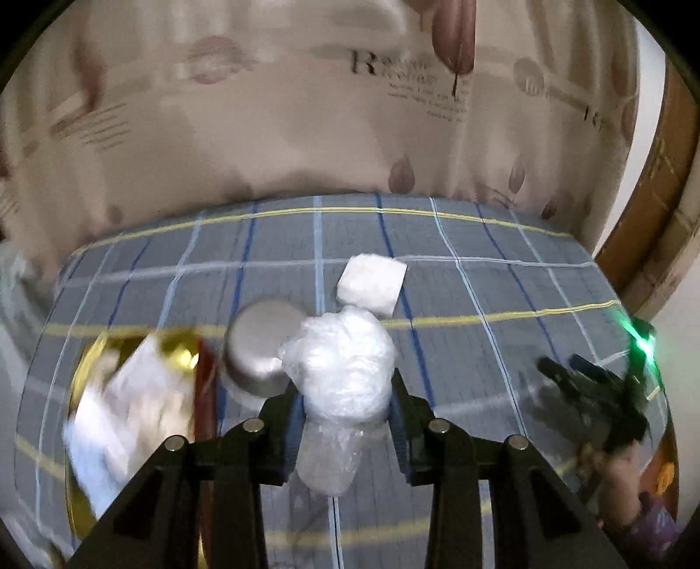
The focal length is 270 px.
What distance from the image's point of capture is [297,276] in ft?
1.098

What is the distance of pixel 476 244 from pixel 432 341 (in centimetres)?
21.6

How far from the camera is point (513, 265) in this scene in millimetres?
376

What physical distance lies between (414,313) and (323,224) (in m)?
0.196

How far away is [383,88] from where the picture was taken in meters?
0.304

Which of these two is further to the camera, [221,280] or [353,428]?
[221,280]

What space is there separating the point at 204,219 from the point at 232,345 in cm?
28.7

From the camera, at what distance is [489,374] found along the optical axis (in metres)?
0.256

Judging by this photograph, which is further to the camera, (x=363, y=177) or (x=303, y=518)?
(x=363, y=177)

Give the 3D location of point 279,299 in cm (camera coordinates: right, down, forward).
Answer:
(-6.4, -0.3, 25.8)

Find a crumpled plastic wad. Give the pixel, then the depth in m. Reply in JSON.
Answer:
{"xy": [341, 372], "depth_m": 0.100}

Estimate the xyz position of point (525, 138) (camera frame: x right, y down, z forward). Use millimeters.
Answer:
(351, -320, 361)

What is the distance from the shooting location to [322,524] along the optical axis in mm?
162

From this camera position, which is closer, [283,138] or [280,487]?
[280,487]

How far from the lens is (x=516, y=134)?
35.8 cm

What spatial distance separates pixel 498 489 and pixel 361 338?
8.0 centimetres

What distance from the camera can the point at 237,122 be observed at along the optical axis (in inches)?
12.02

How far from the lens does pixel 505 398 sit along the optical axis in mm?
237
